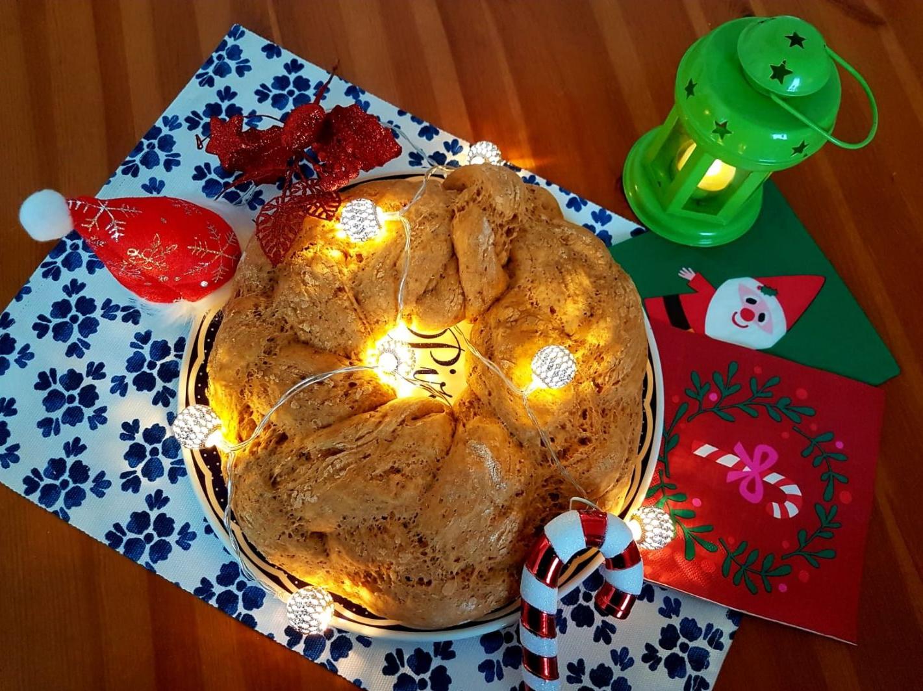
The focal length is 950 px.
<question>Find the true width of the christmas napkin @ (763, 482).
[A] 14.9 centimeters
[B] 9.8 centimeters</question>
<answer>A</answer>
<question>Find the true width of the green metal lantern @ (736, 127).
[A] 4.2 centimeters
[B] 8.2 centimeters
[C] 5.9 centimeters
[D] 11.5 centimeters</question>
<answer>B</answer>
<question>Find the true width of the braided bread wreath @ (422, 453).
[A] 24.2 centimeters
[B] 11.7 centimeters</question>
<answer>A</answer>
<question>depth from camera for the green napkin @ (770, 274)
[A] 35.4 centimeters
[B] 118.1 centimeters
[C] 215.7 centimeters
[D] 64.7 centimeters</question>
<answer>D</answer>
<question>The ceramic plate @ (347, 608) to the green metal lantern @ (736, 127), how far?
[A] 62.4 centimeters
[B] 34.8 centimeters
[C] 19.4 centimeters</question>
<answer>B</answer>
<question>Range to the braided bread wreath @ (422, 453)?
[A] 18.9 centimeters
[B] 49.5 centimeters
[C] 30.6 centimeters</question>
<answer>B</answer>
